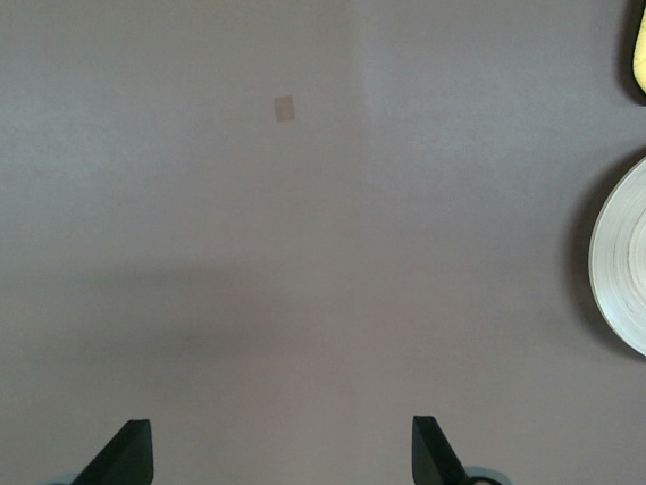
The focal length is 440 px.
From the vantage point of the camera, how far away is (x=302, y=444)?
616mm

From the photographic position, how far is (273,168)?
568 mm

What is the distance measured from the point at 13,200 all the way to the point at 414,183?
0.536 m

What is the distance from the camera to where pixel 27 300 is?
598 mm

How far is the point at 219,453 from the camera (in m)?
0.621

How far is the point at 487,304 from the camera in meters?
0.586

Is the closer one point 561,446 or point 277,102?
point 277,102

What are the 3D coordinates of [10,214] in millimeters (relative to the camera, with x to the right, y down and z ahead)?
(-424, -39, 583)

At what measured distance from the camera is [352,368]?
600mm

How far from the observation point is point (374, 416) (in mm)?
609

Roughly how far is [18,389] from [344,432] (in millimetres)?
476

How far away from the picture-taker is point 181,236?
58.1 centimetres

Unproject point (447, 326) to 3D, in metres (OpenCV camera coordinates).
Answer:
(0.168, 0.113, 0.590)

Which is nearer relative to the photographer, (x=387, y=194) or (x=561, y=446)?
(x=387, y=194)

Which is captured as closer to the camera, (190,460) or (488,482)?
(488,482)

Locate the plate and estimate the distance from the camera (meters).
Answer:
(638,254), 0.553 meters

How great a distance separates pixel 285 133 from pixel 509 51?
0.953 feet

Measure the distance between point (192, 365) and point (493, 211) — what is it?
0.454m
